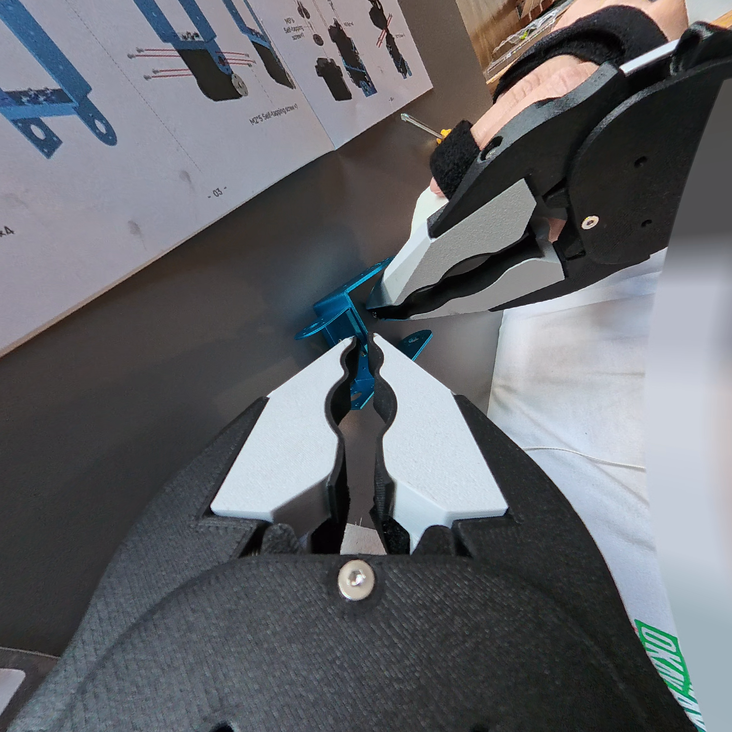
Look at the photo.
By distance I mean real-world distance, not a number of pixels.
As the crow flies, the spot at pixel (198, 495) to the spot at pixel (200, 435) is 5.5 cm.
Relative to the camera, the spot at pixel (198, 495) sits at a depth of 6.7 cm.
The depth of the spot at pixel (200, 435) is 11.6 cm.
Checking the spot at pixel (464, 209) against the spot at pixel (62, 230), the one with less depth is the spot at pixel (62, 230).
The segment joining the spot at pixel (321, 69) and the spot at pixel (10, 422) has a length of 23.5 cm.
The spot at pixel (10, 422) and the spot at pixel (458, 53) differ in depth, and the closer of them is the spot at pixel (10, 422).
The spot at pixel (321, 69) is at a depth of 19.0 cm.
